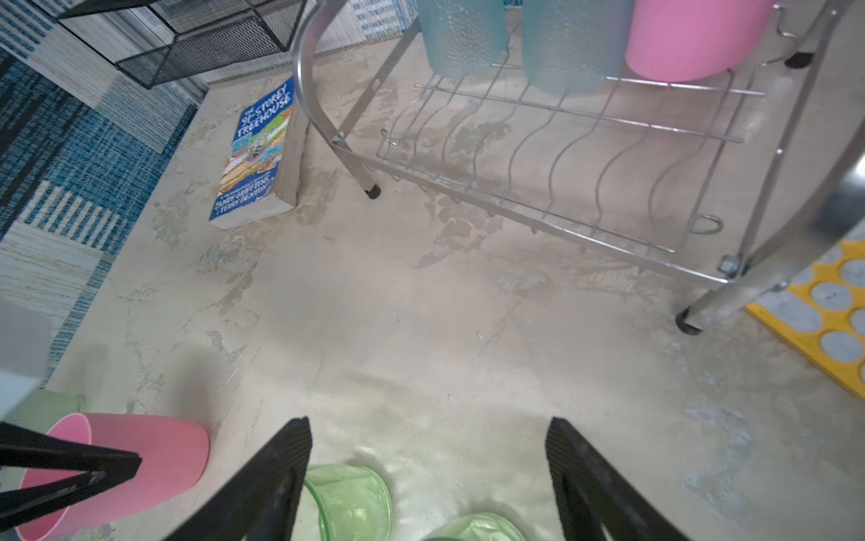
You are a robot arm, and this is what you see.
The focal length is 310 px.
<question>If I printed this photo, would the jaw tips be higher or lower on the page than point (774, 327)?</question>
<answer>lower</answer>
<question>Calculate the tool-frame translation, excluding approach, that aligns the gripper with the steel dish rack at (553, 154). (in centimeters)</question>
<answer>12.4 right and 4.6 up</answer>
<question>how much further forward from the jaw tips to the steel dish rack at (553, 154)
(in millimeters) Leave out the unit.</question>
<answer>246</answer>
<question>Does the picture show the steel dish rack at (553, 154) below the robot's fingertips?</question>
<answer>no</answer>
